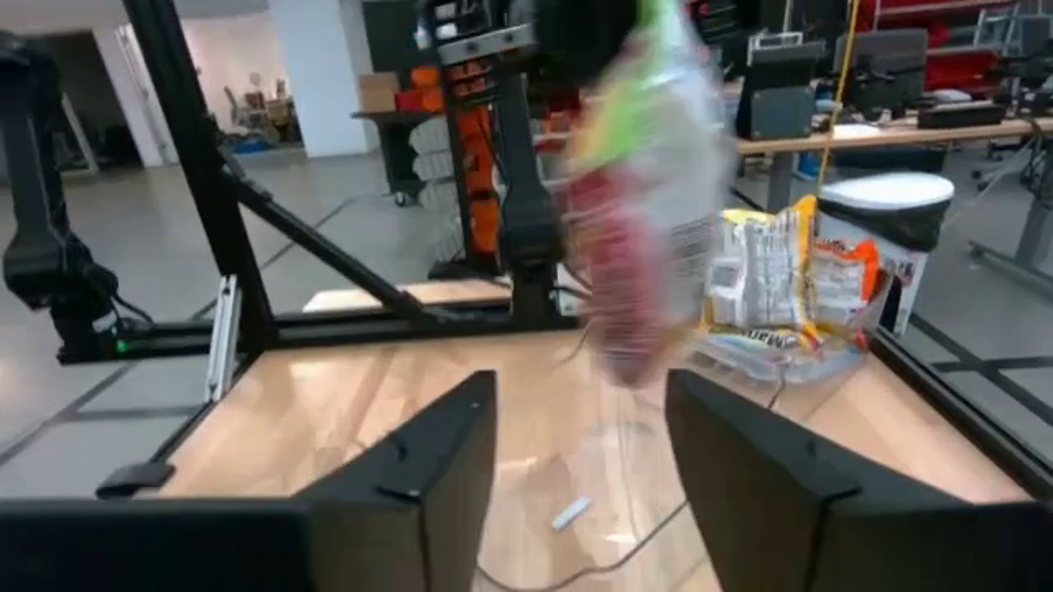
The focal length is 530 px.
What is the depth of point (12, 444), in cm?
214.6
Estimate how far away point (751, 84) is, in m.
2.258
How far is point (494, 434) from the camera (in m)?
0.099
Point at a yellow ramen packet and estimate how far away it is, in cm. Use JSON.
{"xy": [759, 295], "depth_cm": 53.9}
